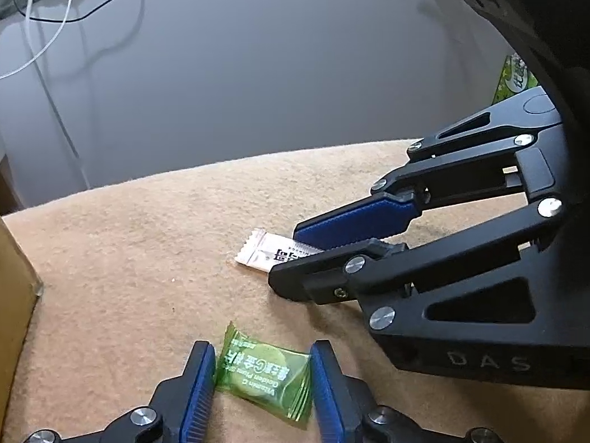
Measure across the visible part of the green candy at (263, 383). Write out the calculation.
Physical size ~ 2.3 cm
Edge pixels: (255, 405), (279, 347)
Apparent size = sqrt((279 - 255)**2 + (405 - 347)**2) = 63 px
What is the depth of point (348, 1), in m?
0.454
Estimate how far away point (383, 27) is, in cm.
49.9
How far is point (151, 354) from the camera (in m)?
0.127
